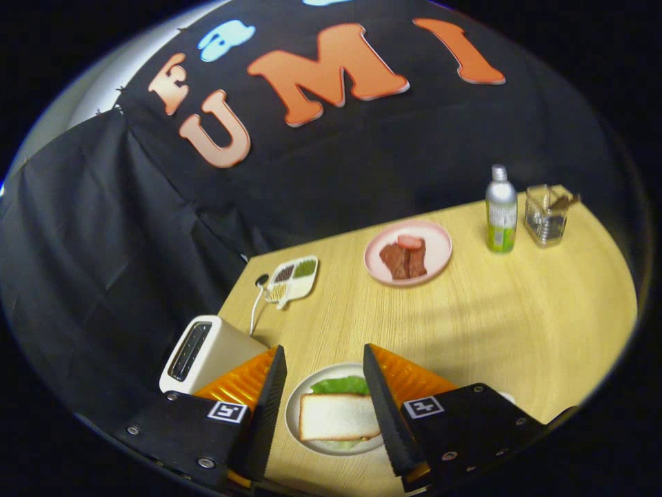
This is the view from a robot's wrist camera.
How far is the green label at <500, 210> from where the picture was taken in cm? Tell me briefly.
About 30.0 centimeters.
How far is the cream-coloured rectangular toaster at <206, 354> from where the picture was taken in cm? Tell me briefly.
About 28.3 centimeters.
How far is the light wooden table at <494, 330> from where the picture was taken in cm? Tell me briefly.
About 26.5 centimeters.
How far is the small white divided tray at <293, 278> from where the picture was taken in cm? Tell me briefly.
About 61.0 centimeters.
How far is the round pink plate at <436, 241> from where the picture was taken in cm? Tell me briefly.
About 49.4 centimeters.
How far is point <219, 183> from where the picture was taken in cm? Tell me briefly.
About 78.8 centimeters.
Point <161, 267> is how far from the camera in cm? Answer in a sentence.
The depth is 82.2 centimeters.
